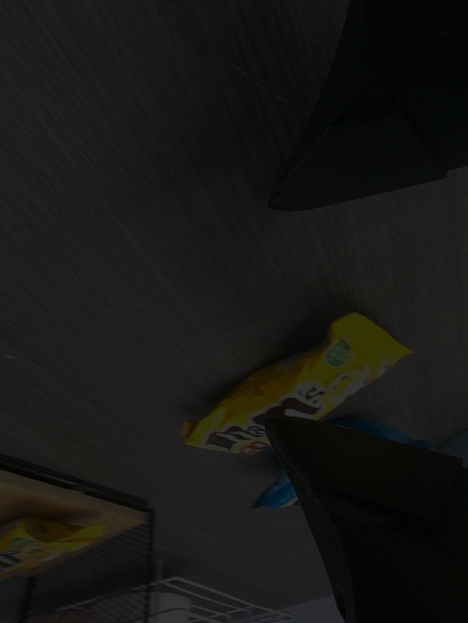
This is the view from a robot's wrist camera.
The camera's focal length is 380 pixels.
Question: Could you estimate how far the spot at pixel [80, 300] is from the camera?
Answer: Approximately 172 mm.

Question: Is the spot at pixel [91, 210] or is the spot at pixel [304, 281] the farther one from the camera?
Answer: The spot at pixel [304, 281], I'd say.

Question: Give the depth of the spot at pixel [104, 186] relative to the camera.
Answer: It's about 140 mm away.

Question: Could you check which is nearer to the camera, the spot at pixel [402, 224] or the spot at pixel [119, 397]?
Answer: The spot at pixel [402, 224] is in front.

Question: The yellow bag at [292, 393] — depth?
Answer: 193 mm or so.

